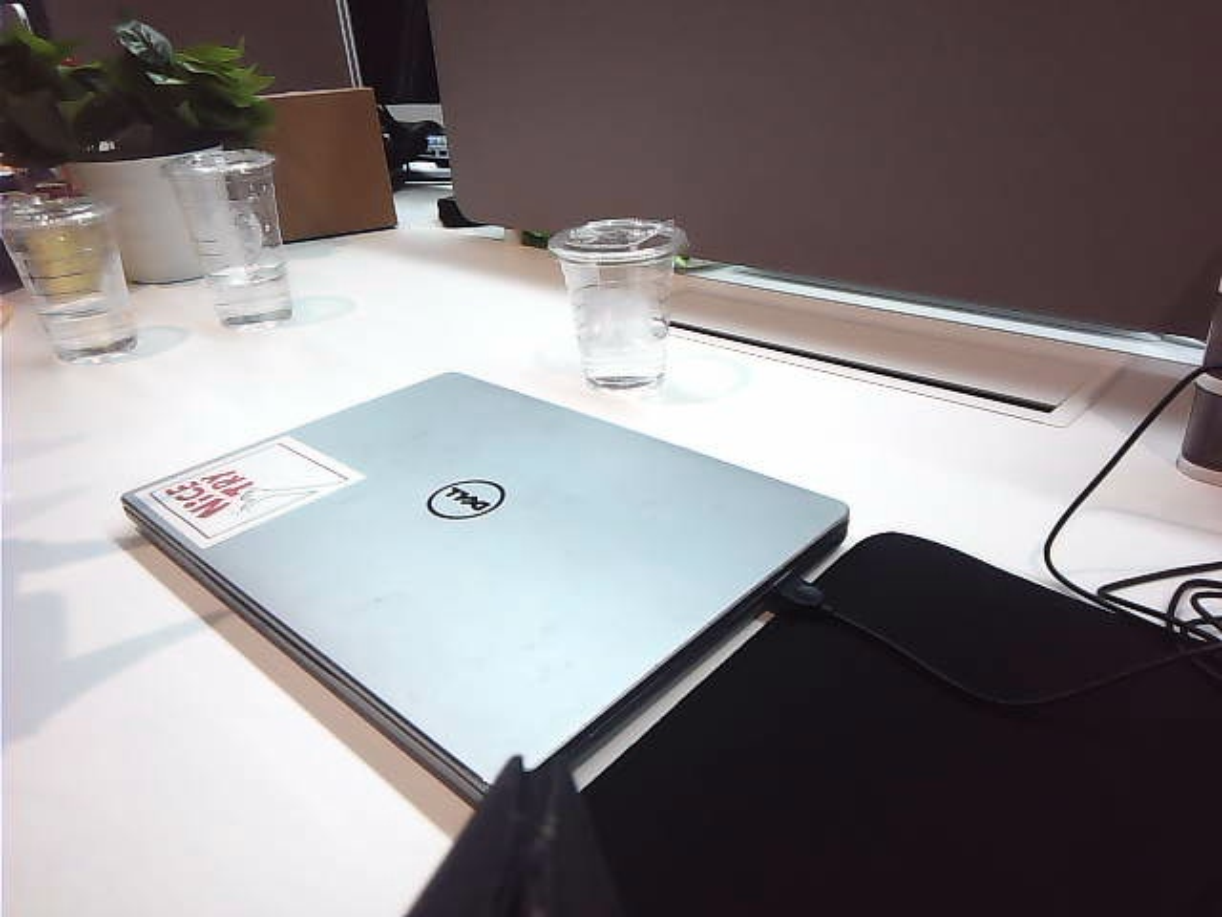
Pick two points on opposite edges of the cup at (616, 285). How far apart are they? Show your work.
Real size ~ 11.8 cm
Opposite edges: (616, 218), (616, 388)
Apparent size = 388 - 218 = 170 px
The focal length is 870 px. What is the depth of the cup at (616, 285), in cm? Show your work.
Distance from the camera = focal length * real size / apparent size = 870 * 11.8 / 170 = 60.4 cm
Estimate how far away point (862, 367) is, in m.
0.646
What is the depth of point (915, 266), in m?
0.694
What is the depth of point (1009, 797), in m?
0.282
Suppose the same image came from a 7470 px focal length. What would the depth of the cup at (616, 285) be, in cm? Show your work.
Distance from the camera = focal length * real size / apparent size = 7470 * 11.8 / 170 = 518.5 cm
